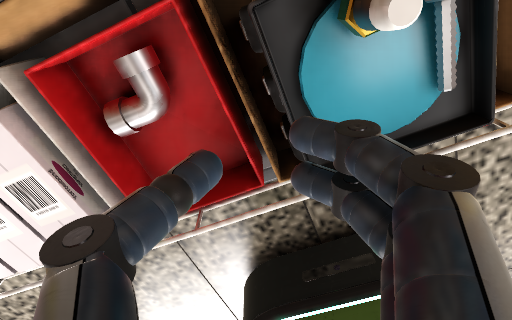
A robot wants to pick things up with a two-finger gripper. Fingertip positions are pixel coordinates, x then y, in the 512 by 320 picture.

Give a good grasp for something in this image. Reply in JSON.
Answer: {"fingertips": [[122, 81], [181, 108]]}

